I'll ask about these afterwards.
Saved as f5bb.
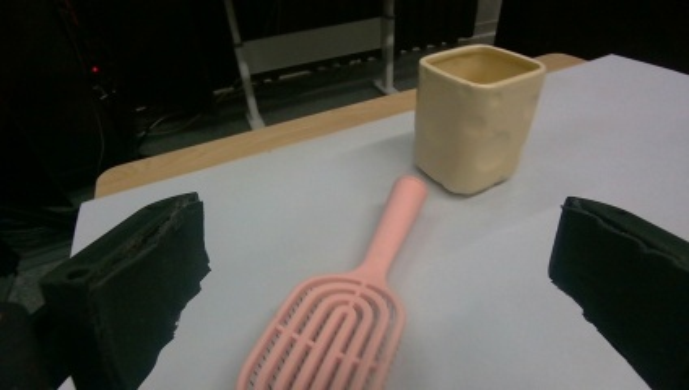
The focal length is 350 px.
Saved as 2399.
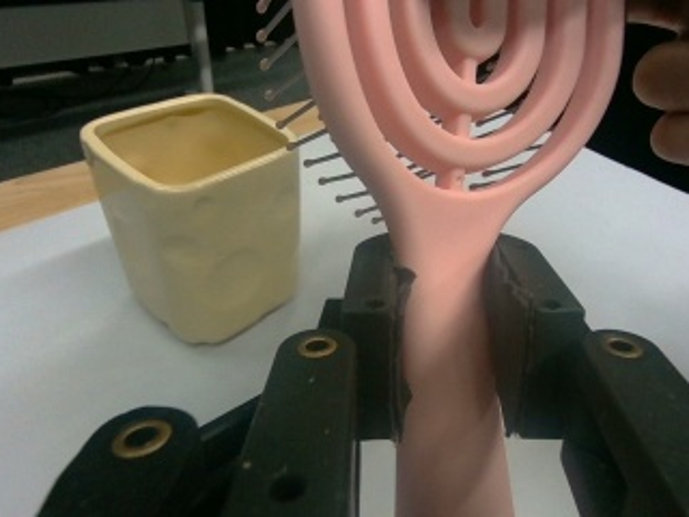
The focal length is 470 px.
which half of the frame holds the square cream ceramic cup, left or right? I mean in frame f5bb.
right
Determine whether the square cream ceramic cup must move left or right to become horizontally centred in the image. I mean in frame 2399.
right
